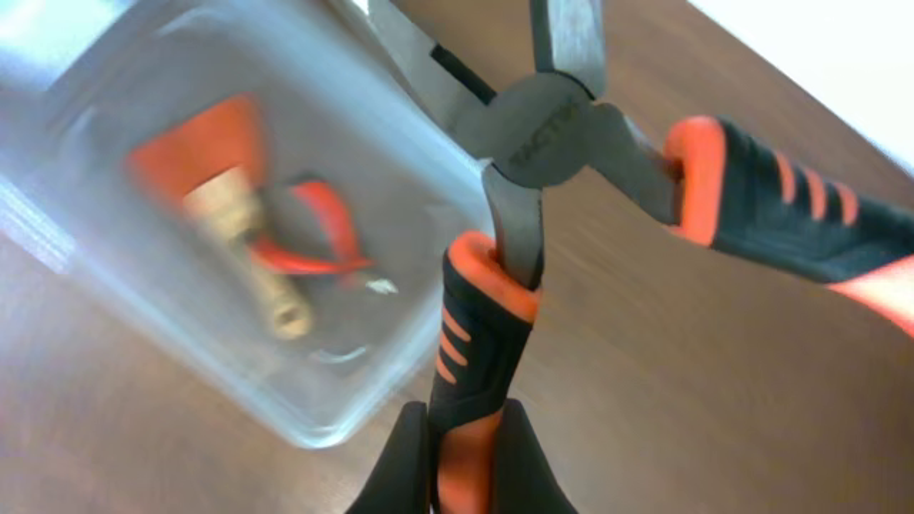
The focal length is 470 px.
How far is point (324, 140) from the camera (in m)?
0.361
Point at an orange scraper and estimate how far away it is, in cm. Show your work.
Pixel: (197, 166)
Edge pixels: (185, 121), (293, 337)
Apparent size = sqrt((293 - 185)**2 + (337 - 121)**2) = 241 px
Real size ~ 18.3 cm
Depth = focal length * real size / apparent size = 470 * 18.3 / 241 = 35.7 cm
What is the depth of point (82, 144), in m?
0.345
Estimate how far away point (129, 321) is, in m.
0.340
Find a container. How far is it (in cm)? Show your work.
Pixel: (176, 54)
Edge pixels: (136, 326), (349, 32)
Apparent size = sqrt((349 - 136)**2 + (326 - 32)**2) = 363 px
Real size ~ 27.8 cm
Depth = focal length * real size / apparent size = 470 * 27.8 / 363 = 36.0 cm
